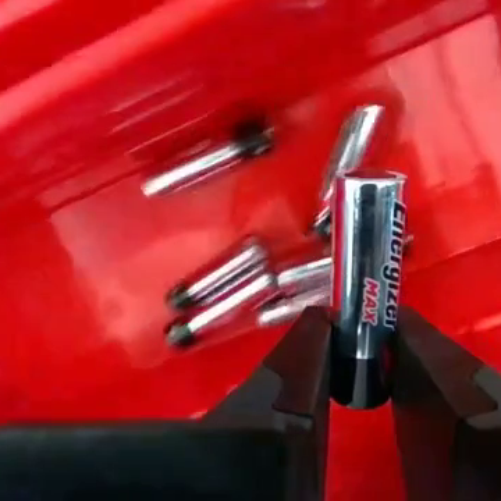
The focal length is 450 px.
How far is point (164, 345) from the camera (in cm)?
19.5
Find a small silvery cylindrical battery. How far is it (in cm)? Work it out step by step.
Location: (369, 208)
Edges: (366, 407), (370, 174)
Apparent span = sqrt((370 - 366)^2 + (407 - 174)^2) = 233 px
Physical span ≈ 4.7 cm
Distance = focal length * physical span / apparent span = 450 * 4.7 / 233 = 9.1 cm
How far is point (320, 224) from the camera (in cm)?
17.6
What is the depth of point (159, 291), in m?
0.19
